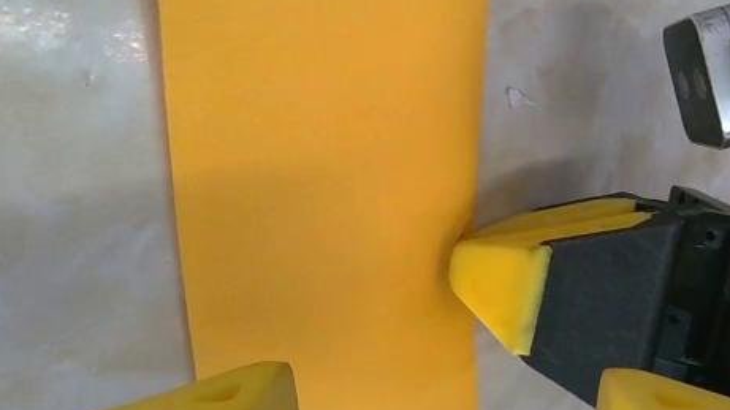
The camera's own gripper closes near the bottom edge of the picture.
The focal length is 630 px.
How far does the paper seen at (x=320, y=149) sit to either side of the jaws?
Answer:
Left 1.3 inches.
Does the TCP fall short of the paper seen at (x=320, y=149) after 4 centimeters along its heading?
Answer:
Yes.
